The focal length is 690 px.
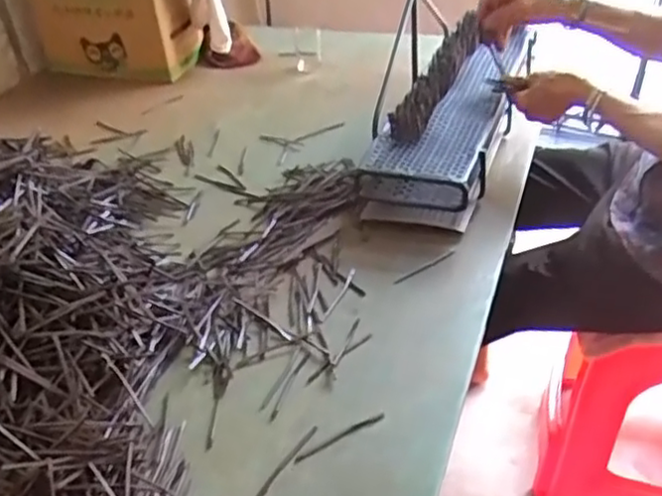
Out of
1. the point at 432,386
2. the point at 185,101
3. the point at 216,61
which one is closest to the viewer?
the point at 432,386

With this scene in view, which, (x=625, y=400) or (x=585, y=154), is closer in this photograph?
(x=625, y=400)

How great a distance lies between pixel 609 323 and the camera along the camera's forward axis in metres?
0.959

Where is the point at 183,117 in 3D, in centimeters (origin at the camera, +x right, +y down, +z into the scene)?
(-28.3, -24.8, 135.3)

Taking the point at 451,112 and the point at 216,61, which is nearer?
the point at 451,112

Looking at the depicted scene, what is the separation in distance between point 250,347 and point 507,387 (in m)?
0.932

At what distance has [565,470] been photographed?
3.812 ft

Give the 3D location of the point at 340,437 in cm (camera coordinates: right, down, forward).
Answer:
(1.0, 18.1, 63.7)

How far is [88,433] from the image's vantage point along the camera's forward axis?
63.0 cm

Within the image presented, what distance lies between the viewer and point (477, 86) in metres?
1.096

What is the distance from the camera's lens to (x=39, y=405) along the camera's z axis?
0.649 m

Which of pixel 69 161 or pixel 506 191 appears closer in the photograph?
pixel 506 191

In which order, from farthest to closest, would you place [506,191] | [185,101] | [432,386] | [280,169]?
[185,101], [280,169], [506,191], [432,386]

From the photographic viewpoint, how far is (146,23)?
4.568 feet

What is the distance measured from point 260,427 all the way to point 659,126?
0.599 m

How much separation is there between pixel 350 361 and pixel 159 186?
20.48 inches

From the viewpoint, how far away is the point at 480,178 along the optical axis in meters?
0.968

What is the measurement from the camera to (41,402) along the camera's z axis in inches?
25.58

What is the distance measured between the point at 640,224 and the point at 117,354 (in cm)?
71.9

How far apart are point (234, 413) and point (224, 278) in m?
0.226

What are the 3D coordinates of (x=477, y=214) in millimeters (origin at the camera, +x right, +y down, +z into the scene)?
(206, -45, 964)

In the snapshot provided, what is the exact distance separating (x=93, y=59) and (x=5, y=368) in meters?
0.997

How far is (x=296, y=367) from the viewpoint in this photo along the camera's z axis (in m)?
0.732
